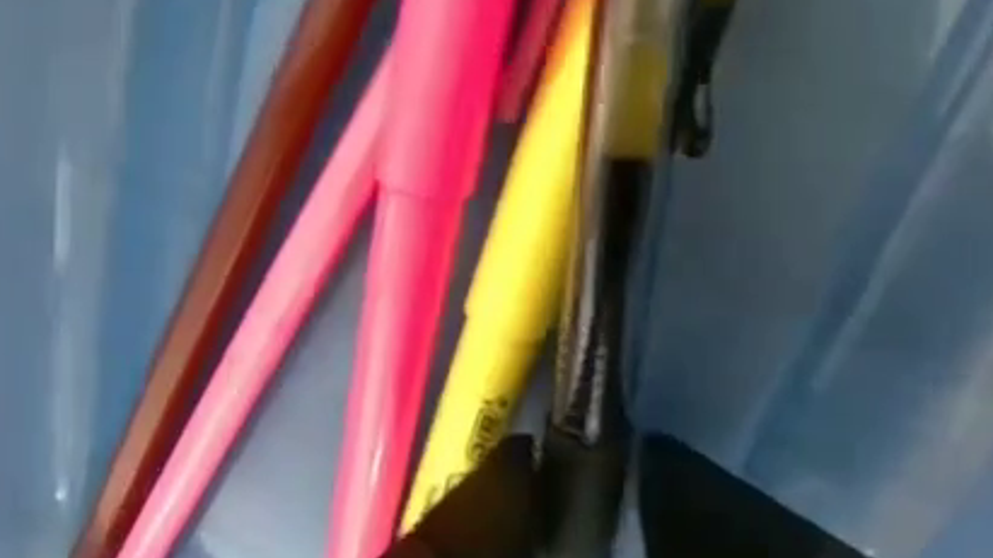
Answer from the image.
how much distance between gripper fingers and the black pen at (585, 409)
Around 1.8 cm
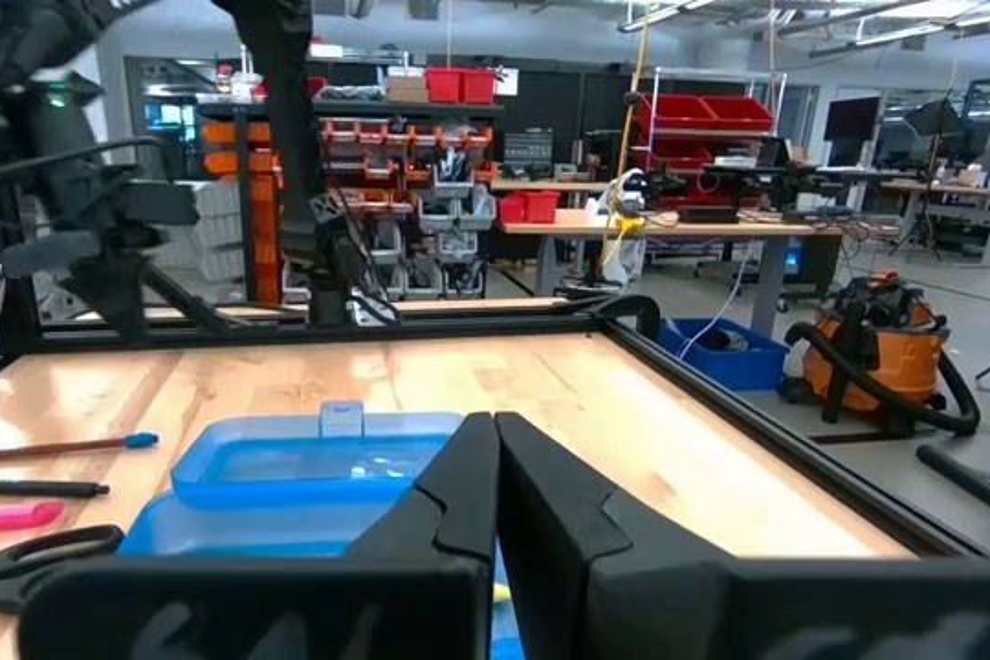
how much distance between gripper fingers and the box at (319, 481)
Around 32.9 cm
